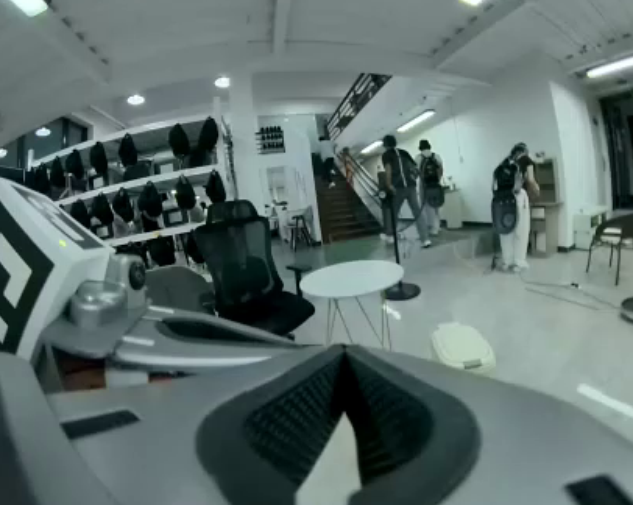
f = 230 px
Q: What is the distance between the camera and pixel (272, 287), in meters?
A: 1.648 m.
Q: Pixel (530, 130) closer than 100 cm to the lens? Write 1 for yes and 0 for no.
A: 0
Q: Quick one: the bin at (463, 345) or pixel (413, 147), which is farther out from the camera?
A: Pixel (413, 147).
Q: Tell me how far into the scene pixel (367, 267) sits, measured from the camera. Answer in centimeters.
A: 119.8 cm.
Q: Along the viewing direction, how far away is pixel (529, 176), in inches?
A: 74.4 in.
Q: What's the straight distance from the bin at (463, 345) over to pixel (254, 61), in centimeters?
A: 288.6 cm.
